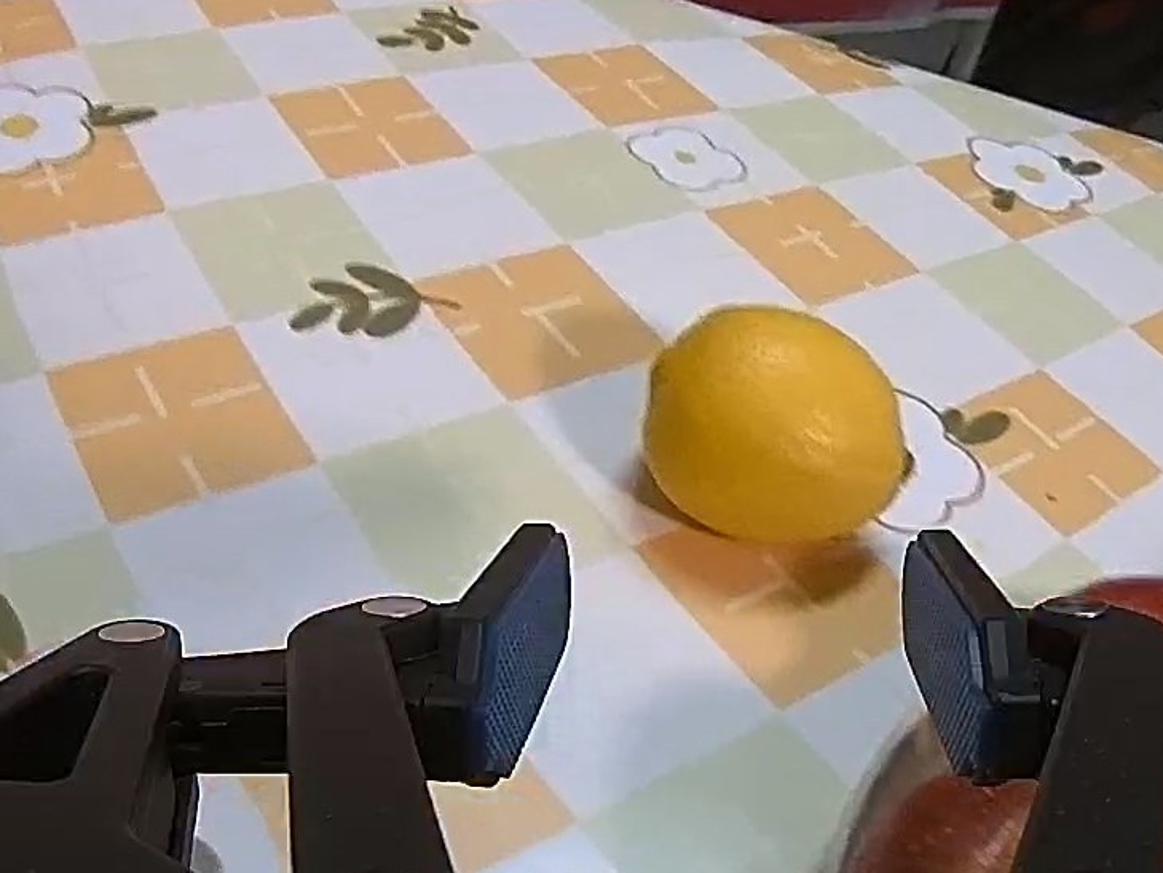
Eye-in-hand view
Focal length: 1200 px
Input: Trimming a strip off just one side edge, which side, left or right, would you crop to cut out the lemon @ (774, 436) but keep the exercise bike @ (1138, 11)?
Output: left
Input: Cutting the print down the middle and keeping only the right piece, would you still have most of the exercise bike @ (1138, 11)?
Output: yes
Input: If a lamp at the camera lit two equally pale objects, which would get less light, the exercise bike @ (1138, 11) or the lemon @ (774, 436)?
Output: the exercise bike
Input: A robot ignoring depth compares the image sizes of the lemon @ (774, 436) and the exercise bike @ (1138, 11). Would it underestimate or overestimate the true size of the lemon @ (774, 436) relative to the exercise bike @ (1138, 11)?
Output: overestimate
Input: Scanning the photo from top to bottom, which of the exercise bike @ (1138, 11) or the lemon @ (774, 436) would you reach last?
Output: the lemon
